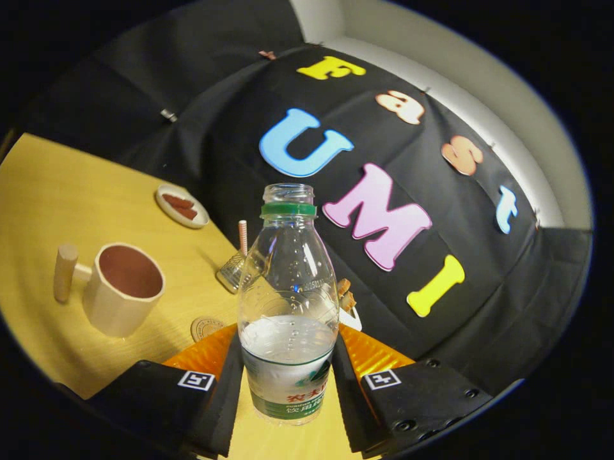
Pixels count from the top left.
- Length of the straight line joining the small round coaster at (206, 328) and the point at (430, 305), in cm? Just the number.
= 78.0
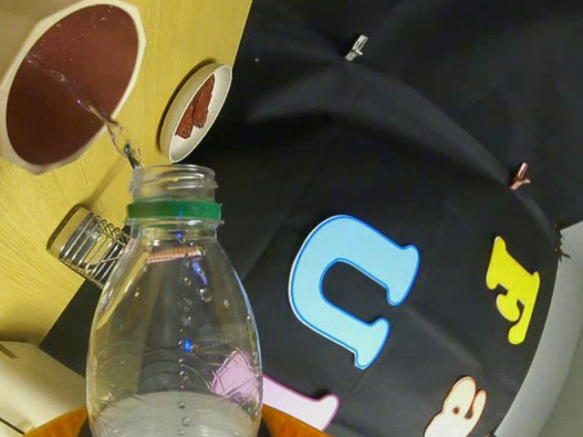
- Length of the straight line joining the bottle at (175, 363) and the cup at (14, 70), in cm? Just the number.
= 10.8
